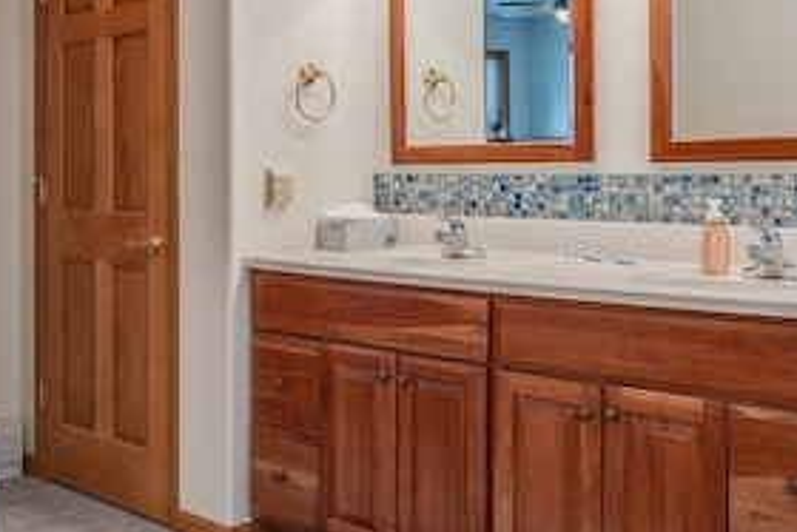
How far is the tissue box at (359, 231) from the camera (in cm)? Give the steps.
Edges: (315, 230), (395, 230)
Physical span ≈ 25.1 cm
Span in pixels = 395 - 315 = 80 px
Focal length ≈ 1160 px
Depth = focal length × physical span / span in pixels = 1160 × 25.1 / 80 = 363.9 cm
